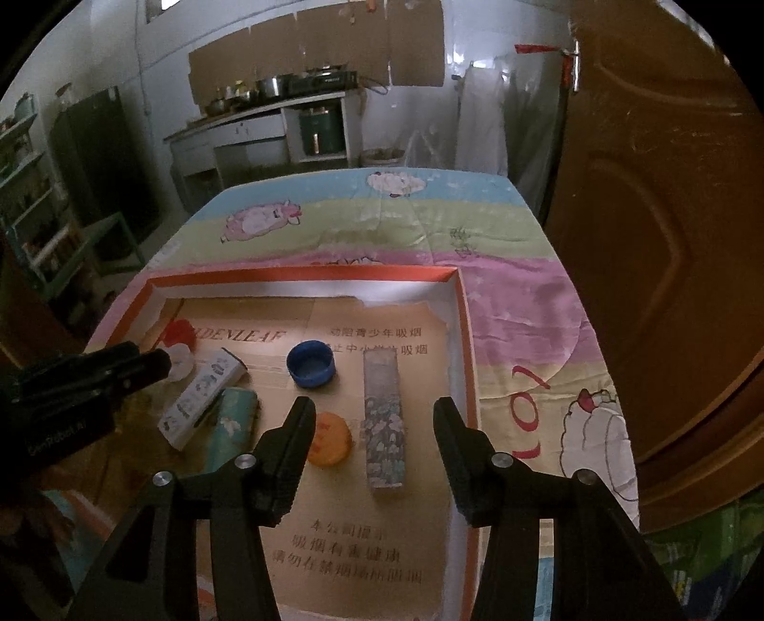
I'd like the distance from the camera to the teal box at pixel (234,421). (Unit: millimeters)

About 153 mm from the camera.

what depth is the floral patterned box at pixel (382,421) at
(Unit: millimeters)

I'd estimate 144 mm.

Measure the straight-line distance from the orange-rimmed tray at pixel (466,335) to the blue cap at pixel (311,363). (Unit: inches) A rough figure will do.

Roughly 4 in.

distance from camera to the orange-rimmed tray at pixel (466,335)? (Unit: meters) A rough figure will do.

Around 0.17 m.

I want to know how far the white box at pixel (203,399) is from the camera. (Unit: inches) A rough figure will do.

Maybe 6 in.

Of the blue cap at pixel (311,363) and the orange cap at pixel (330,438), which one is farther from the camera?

The blue cap is further.

